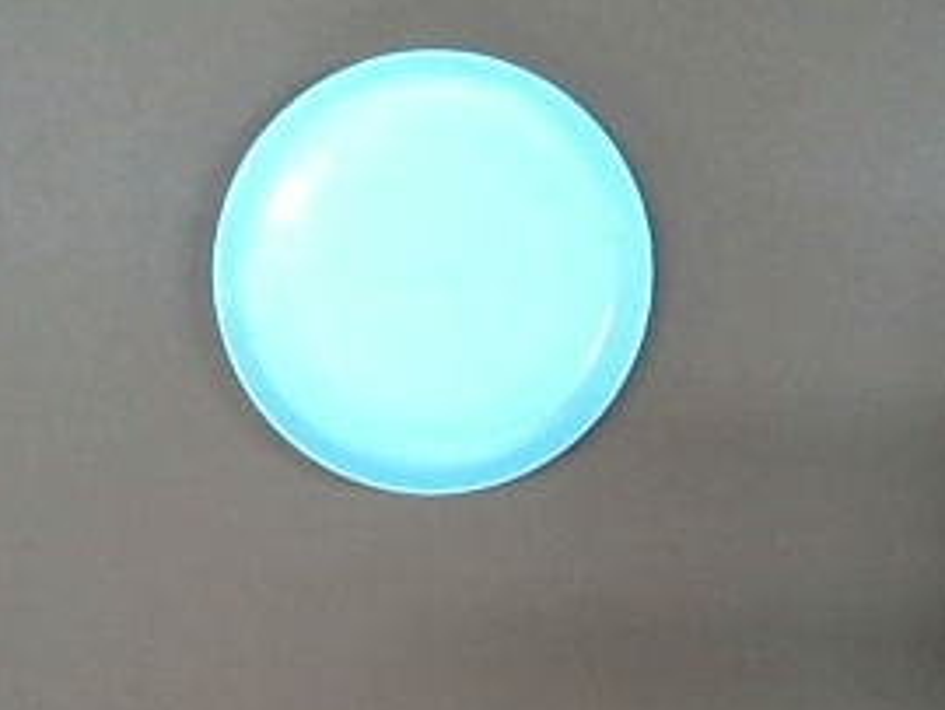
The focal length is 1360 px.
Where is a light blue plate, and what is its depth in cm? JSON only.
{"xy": [432, 257], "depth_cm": 58.6}
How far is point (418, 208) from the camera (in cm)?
58.2
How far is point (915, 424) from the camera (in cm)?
60.9
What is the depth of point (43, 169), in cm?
58.0
